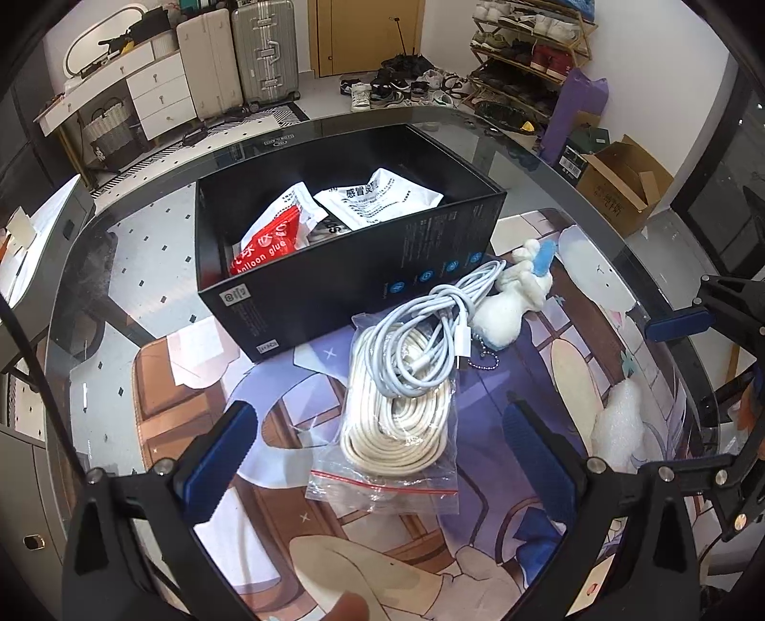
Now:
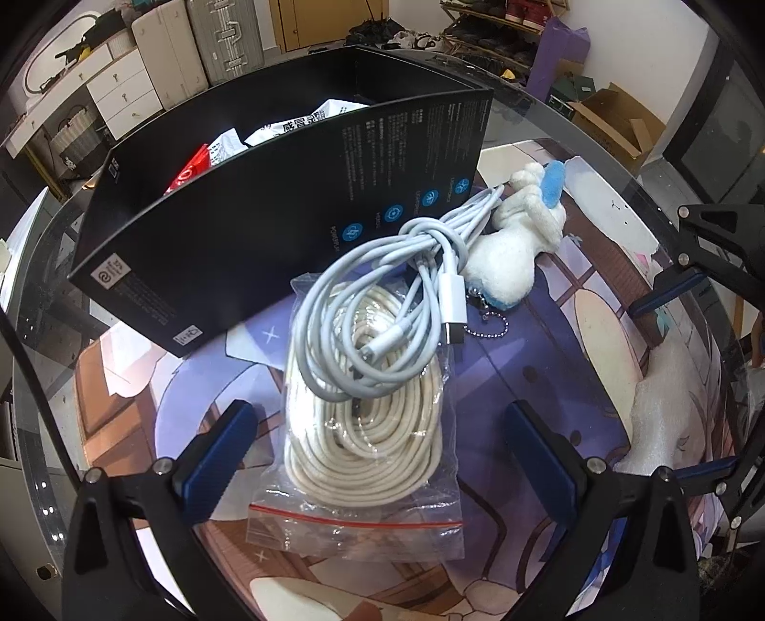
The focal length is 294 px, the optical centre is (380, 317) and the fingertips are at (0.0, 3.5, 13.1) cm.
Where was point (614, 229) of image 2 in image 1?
[594, 291]
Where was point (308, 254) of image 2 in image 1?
[361, 298]
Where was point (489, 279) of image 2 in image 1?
[487, 328]
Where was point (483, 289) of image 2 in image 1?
[482, 335]
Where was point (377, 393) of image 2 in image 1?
[415, 394]
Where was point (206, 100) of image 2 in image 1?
[281, 154]
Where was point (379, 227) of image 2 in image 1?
[415, 285]
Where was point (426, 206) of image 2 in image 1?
[449, 271]
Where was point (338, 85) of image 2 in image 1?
[388, 156]
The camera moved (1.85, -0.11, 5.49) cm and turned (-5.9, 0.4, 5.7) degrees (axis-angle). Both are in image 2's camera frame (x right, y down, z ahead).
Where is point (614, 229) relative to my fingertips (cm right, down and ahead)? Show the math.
In image 1: (594, 291)
Lens distortion: too large to triangulate
Depth by eye ≈ 16.1 cm
Right of the camera ≈ 17.5 cm
Down from the camera ≈ -6.6 cm
Offset = (right, down, depth) - fingertips = (17.5, -6.6, 16.1) - (0.0, 3.5, 13.1) = (17.5, -10.1, 3.0) cm
Between the fingers? no
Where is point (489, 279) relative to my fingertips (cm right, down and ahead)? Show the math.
In image 1: (487, 328)
Lens distortion: small
Corrected for the turn = (487, 328) rotated by (5.9, -0.4, -5.7) degrees = (484, 287)
Disparity in y = 287 - 279 = 8 px, too small to triangulate
Depth by eye ≈ 11.8 cm
Right of the camera ≈ 4.6 cm
Down from the camera ≈ -1.6 cm
Offset = (right, down, depth) - fingertips = (4.6, -1.6, 11.8) - (0.0, 3.5, 13.1) = (4.6, -5.1, -1.3) cm
Between the fingers? no
